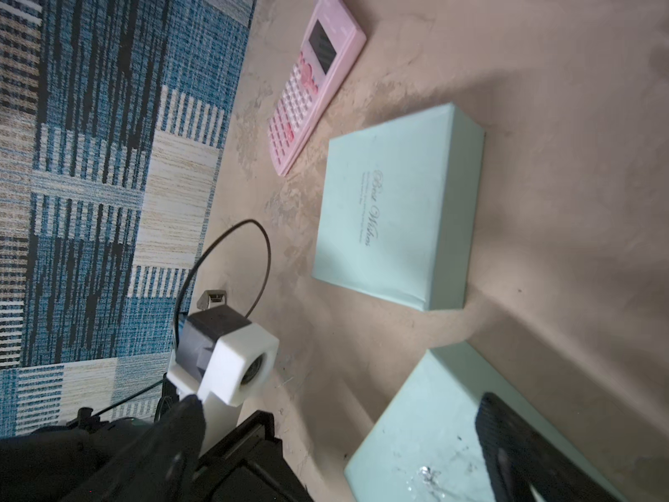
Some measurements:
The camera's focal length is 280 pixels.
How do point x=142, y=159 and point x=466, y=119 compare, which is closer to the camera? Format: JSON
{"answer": "point x=466, y=119"}
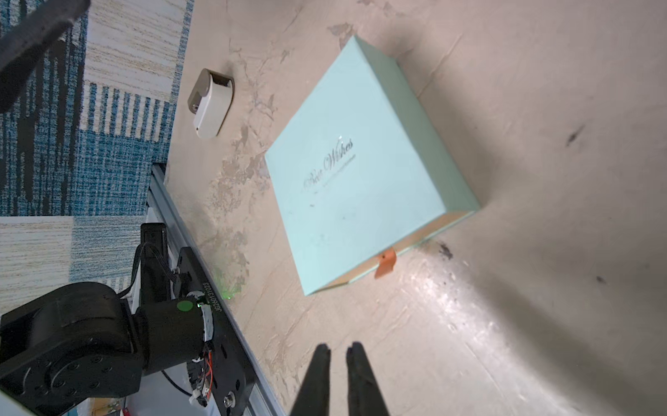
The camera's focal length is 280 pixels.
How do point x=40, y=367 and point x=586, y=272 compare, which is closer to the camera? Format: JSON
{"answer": "point x=586, y=272"}
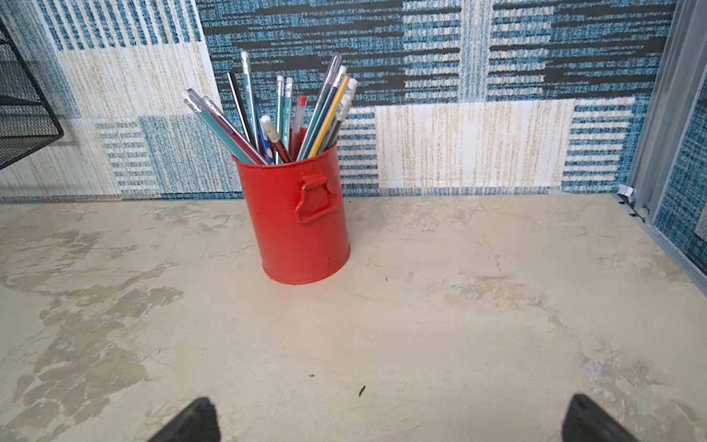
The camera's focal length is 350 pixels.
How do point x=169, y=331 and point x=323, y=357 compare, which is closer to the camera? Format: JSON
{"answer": "point x=323, y=357"}
